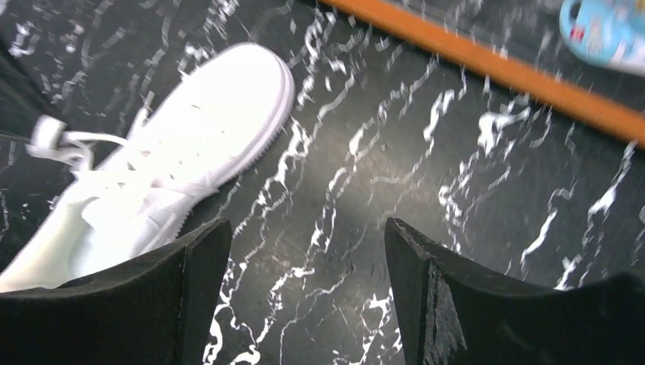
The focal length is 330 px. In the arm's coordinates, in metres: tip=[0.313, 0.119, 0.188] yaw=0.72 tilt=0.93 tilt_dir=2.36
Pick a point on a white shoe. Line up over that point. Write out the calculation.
White shoe: pixel (117, 217)
Spot straight below the gripper: (329, 213)
Error right in the picture ≈ -0.144 m
Error up in the picture ≈ 0.001 m
Picture right, in the arm's axes = (cos(yaw), sin(yaw)) = (cos(0.72), sin(0.72)) = (0.752, 0.659)
Picture up, in the arm's axes = (-sin(yaw), cos(yaw)) = (-0.659, 0.752)
Move = error right × picture right + error up × picture up = -0.144 × (0.752, 0.659) + 0.001 × (-0.659, 0.752) = (-0.109, -0.094) m
Target = tip + move = (0.313, 0.119) + (-0.109, -0.094) = (0.204, 0.025) m
Length of the move = √((-0.109)² + (-0.094)²) = 0.144 m
Already lined up (within 0.02 m)? 0.144 ≥ 0.02, so no
